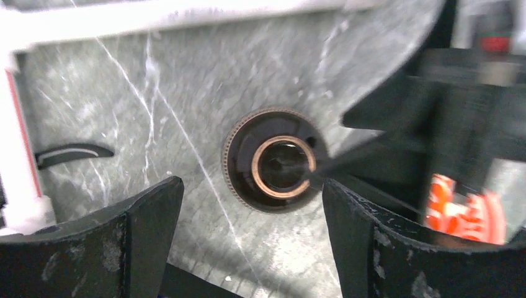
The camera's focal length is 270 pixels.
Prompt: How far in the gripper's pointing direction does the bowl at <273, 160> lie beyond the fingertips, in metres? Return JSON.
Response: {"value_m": 0.057}

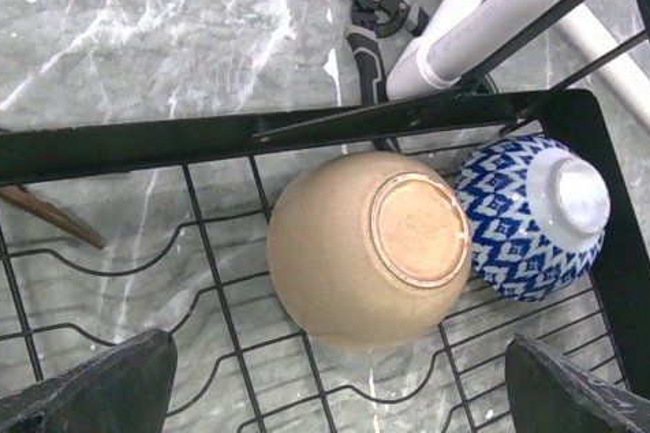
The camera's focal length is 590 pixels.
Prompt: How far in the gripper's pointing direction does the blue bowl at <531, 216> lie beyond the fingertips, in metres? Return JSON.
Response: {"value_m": 0.173}

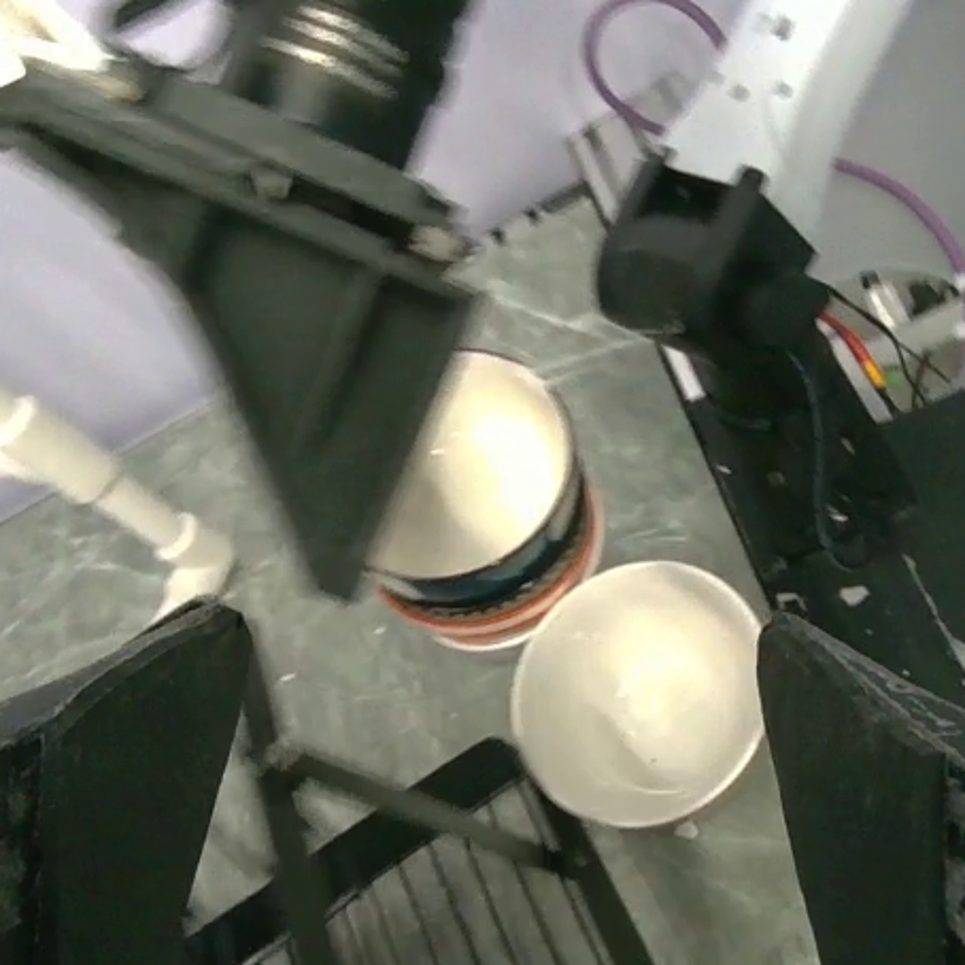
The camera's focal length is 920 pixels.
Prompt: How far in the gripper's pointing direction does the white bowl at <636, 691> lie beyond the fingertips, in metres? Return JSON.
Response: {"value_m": 0.135}

